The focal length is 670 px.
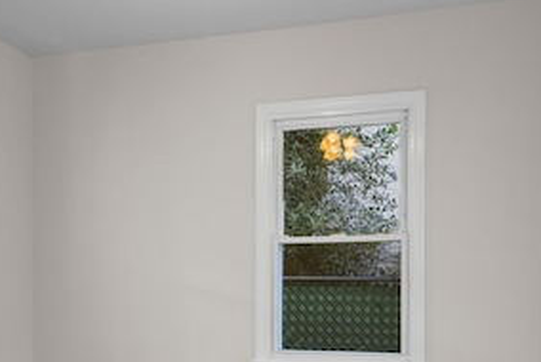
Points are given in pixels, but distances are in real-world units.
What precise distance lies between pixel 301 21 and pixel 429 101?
2.72ft

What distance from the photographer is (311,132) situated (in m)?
3.95

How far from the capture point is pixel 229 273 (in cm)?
386

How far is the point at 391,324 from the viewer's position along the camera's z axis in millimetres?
3690

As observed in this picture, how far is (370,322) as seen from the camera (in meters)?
3.73

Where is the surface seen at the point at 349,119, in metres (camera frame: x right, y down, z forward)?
(0.43, -0.33, 3.87)

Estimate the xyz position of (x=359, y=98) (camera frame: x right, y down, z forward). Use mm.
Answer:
(477, -439, 3805)

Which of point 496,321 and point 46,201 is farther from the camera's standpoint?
point 46,201

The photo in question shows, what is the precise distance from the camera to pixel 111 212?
412 cm

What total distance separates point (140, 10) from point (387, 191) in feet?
5.42

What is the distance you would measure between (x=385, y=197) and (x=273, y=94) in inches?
34.0

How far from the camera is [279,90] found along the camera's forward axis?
155 inches

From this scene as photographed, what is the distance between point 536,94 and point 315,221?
4.28ft

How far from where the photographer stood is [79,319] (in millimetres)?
4087

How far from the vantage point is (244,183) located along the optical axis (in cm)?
390

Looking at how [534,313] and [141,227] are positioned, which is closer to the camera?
[534,313]

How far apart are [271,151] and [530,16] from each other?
149 centimetres

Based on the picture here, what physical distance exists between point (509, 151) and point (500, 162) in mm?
72

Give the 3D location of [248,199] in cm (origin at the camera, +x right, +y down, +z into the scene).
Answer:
(-13, 11, 388)

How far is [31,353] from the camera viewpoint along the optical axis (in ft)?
13.5
